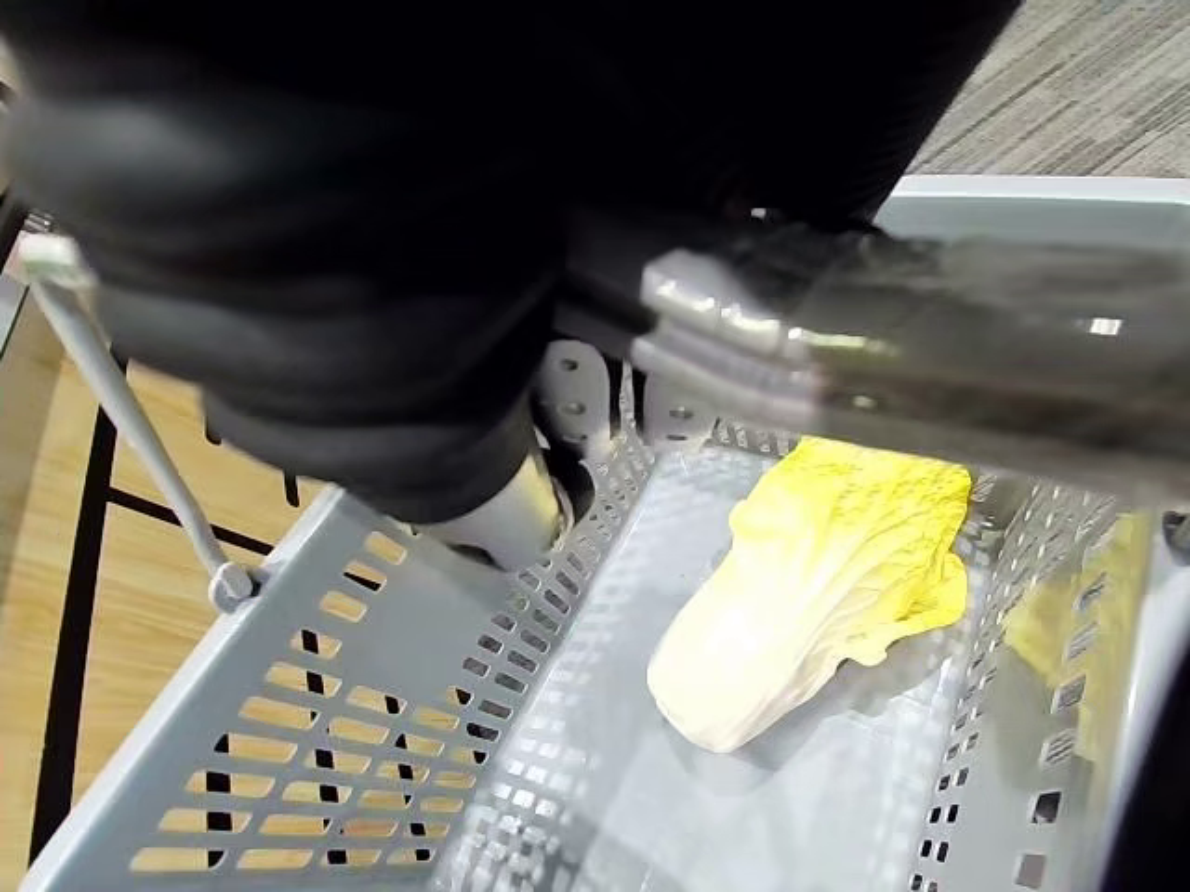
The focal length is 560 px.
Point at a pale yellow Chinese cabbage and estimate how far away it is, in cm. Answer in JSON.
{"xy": [841, 567], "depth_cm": 24.2}
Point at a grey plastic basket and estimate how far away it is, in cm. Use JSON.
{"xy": [449, 725], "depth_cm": 28.1}
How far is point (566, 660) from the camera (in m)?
0.328
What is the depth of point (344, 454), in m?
0.069
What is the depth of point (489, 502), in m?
0.087
